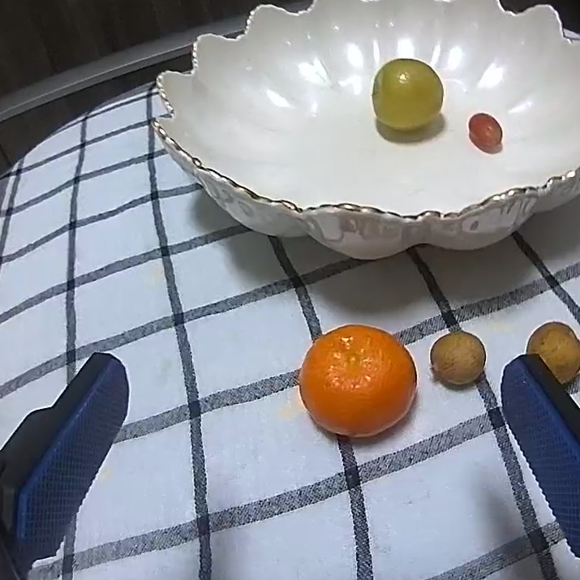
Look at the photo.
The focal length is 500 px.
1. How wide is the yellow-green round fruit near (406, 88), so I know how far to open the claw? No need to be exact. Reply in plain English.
To grasp the yellow-green round fruit near (406, 88), the gripper must open about 4 centimetres.
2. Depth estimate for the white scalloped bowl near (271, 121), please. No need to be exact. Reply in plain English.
Seen from the camera, the white scalloped bowl near (271, 121) lies at a depth of 35 centimetres.
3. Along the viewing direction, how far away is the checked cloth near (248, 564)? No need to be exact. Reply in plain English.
Relative to the camera, the checked cloth near (248, 564) sits at a depth of 15 centimetres.
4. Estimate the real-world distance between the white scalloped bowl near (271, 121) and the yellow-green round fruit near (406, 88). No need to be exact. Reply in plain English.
Taking depth into account, the white scalloped bowl near (271, 121) and the yellow-green round fruit near (406, 88) are 10 centimetres apart.
